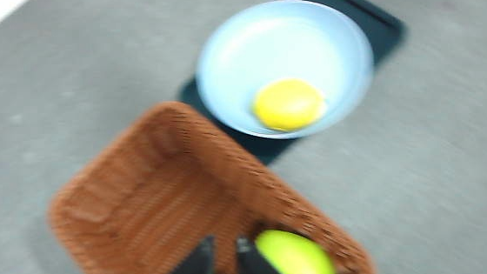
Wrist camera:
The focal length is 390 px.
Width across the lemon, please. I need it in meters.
0.073 meters
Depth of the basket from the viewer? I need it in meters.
0.473 meters
